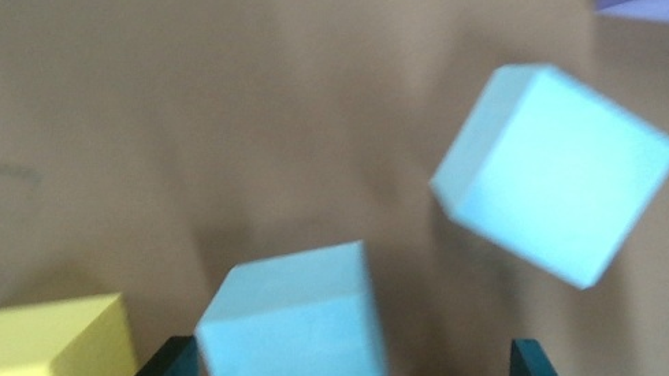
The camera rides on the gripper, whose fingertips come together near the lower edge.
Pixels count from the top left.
Measured sideways from the fingers, the position of the yellow block is 0.125 meters left.
Depth-wise, along the approach, the yellow block lies in front of the fingers by 0.029 meters.
Along the tool axis, the seated light blue cube at (x=552, y=172) sits beyond the tool tip by 0.028 meters.
